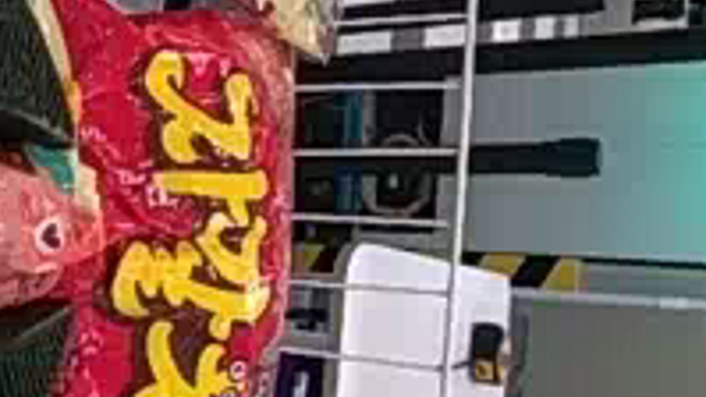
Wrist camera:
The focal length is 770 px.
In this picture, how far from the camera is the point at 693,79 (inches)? 71.2 in.
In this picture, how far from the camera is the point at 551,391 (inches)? 72.5 in.
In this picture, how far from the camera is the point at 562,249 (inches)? 74.0 in.
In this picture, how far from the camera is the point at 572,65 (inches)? 47.1 in.
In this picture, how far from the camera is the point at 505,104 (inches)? 78.4 in.
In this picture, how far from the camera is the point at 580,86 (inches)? 75.4 in.
